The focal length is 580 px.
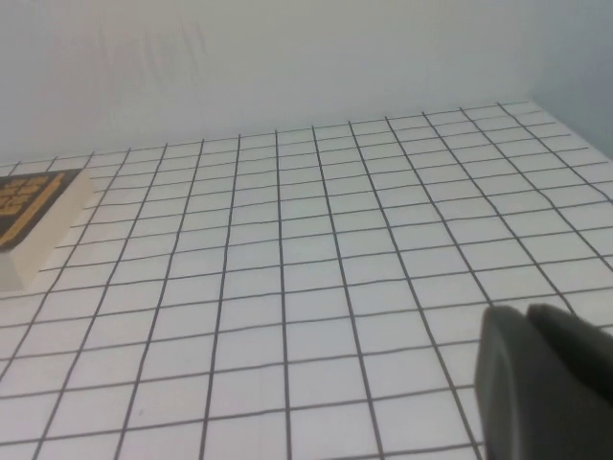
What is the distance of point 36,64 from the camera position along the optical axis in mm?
696

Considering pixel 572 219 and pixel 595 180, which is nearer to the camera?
pixel 572 219

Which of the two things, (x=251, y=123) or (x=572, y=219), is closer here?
(x=572, y=219)

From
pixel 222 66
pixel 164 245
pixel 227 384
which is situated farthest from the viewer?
pixel 222 66

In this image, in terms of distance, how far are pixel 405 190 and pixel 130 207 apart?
27.8 centimetres

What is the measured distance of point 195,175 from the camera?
2.119 ft

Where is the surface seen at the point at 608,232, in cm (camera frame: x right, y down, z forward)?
(24.2, -0.3, 45.6)

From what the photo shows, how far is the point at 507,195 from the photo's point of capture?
0.526m

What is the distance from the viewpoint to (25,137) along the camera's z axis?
74.1cm

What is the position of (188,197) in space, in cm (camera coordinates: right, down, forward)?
(-11.4, -4.0, 59.8)

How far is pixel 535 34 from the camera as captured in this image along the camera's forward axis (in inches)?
27.43

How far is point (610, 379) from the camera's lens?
0.086 m

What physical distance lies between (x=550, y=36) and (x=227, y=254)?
48.8cm

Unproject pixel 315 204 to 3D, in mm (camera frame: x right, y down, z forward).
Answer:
(16, -30, 552)

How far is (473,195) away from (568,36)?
309 millimetres

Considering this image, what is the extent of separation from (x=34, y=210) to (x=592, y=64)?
655 mm

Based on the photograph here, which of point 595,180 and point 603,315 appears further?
point 595,180

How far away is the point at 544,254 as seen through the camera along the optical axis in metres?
0.439

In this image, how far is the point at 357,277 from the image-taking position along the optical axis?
0.440 m

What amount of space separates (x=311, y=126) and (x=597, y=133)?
370 millimetres

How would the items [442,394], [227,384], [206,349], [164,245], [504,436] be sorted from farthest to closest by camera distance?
[164,245] → [206,349] → [227,384] → [442,394] → [504,436]

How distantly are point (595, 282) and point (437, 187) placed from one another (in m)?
0.184

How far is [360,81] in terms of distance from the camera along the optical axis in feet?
2.359
